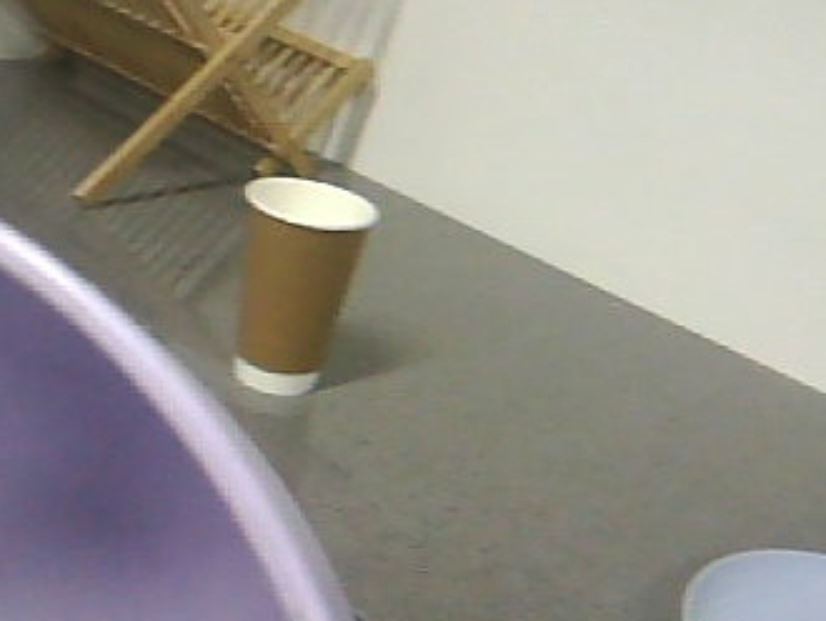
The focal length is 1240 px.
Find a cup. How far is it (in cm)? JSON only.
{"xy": [306, 226], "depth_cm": 78.8}
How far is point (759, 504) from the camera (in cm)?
87.3
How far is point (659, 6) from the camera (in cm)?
111.0
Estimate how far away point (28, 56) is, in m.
1.495
